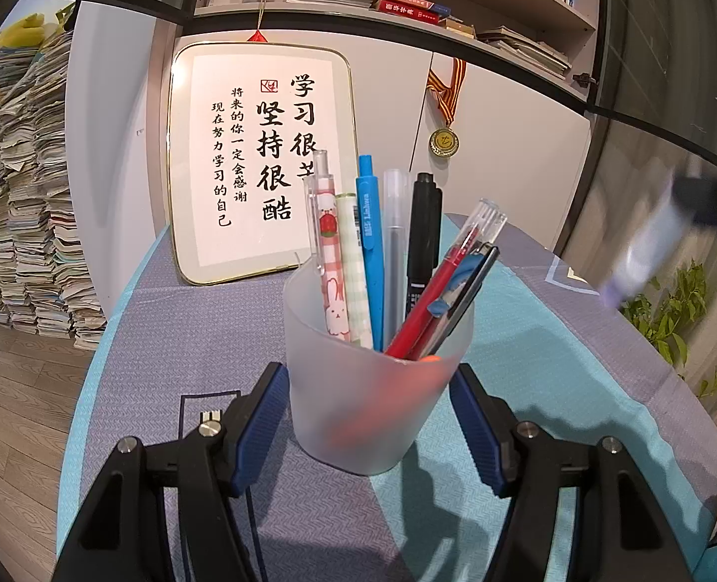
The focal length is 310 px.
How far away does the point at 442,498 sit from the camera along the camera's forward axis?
0.13 metres

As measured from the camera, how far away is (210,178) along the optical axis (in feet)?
0.76

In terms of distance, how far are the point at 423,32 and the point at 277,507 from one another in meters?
0.73

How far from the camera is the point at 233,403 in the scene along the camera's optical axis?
8.6 cm

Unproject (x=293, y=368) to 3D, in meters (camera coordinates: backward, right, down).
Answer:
(-0.113, -0.025, 0.030)

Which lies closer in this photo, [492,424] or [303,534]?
[492,424]

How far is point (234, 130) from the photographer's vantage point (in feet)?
0.76

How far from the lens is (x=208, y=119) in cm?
21.7

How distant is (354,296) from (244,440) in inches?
2.94

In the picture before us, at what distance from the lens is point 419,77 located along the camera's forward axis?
0.49m

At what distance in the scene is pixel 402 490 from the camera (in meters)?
0.13

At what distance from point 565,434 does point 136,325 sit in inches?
12.84

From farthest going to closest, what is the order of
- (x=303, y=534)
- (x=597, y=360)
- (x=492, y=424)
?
1. (x=597, y=360)
2. (x=303, y=534)
3. (x=492, y=424)

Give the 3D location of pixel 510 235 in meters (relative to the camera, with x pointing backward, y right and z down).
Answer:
(-0.460, 0.254, -0.093)

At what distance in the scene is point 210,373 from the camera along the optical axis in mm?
174

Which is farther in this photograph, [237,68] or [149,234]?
[149,234]

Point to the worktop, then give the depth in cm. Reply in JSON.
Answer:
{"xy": [546, 373], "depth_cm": 21.1}

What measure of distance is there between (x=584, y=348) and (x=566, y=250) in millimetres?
764
